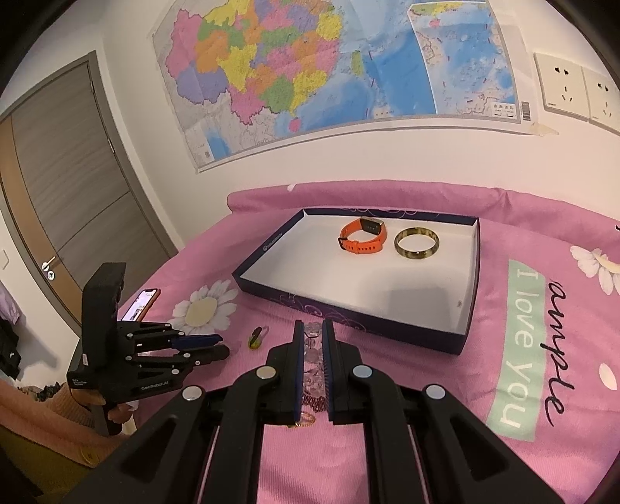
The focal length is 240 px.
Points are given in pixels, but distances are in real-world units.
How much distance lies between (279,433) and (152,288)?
16.77 inches

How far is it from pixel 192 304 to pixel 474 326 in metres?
0.383

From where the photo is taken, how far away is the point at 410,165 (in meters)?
0.348

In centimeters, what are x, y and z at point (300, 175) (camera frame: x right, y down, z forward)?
(-2.4, -20.8, 50.4)

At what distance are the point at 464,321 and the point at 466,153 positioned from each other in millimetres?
256

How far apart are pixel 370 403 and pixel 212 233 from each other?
58.3cm

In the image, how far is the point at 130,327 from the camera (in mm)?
207

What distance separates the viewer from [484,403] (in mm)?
125

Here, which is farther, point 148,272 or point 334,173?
point 148,272

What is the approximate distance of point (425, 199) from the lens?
346 millimetres

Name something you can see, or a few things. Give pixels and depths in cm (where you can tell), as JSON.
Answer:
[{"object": "map", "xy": [329, 65], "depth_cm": 29.2}, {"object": "door", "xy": [69, 186]}]

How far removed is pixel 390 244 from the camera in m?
0.311

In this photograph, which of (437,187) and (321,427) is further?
(437,187)

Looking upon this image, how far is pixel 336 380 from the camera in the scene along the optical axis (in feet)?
0.240

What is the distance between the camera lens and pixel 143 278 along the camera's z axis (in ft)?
4.008

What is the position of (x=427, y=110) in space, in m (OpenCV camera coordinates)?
(0.173, -0.235, 0.266)

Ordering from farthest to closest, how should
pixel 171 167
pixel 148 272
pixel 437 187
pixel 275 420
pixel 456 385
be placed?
1. pixel 148 272
2. pixel 171 167
3. pixel 437 187
4. pixel 456 385
5. pixel 275 420

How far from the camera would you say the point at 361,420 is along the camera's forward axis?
0.204ft
